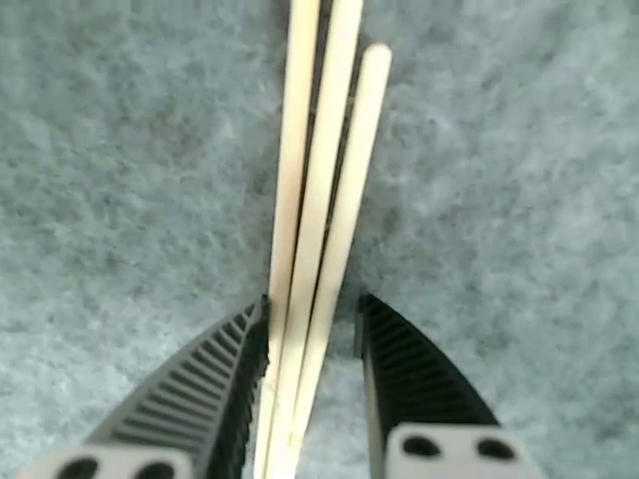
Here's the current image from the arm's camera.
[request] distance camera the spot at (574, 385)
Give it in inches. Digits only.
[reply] 6
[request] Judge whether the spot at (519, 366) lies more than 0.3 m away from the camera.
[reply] No.
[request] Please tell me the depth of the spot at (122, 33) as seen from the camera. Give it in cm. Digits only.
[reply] 12
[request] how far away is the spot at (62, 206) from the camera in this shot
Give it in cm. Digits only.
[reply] 14
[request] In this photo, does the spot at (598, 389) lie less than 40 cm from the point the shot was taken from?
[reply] Yes.
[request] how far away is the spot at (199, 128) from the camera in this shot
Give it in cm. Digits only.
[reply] 13
